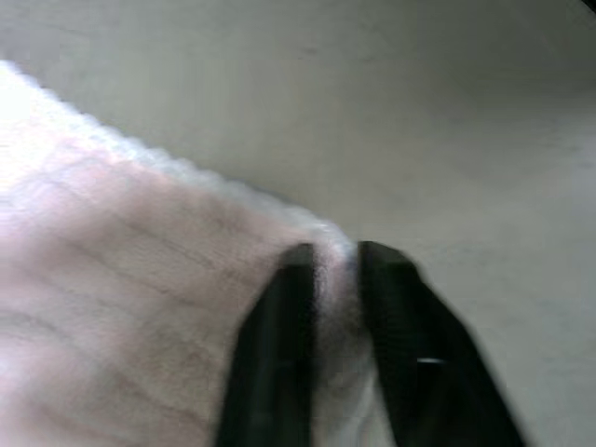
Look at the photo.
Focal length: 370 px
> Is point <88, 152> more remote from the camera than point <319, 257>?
yes
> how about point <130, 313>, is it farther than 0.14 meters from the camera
no
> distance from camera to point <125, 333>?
around 0.093 meters
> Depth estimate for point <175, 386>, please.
around 0.089 meters
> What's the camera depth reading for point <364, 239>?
around 0.104 meters
